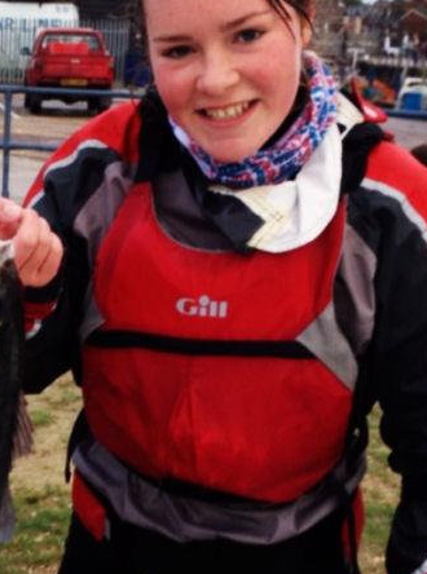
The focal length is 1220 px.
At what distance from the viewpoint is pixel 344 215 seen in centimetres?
163

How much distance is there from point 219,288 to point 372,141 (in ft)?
0.97

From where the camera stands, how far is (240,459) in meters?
1.66

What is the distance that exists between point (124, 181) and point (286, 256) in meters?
0.25

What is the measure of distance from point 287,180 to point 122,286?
0.89 feet

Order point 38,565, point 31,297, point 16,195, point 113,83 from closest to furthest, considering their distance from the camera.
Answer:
point 31,297 < point 113,83 < point 38,565 < point 16,195

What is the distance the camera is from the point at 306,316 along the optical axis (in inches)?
64.1

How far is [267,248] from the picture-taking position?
1.64 meters

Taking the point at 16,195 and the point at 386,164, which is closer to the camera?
the point at 386,164

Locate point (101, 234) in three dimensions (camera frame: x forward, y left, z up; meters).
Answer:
(1.70, 0.16, 0.07)

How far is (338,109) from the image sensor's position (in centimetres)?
174

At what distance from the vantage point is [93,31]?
2235mm

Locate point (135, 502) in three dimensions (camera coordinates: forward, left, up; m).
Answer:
(1.75, 0.11, -0.31)

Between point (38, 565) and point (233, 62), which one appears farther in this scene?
point (38, 565)

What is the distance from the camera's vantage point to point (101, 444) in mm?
1804

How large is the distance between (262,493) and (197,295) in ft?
0.96

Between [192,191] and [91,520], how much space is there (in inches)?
20.2

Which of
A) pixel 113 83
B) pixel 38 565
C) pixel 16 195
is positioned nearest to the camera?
pixel 113 83

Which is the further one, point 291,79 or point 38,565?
point 38,565

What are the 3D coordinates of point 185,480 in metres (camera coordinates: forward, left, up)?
(1.69, 0.04, -0.27)

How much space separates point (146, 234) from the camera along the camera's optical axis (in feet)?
5.47

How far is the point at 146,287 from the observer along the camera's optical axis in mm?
1665

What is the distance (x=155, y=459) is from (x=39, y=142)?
709 cm
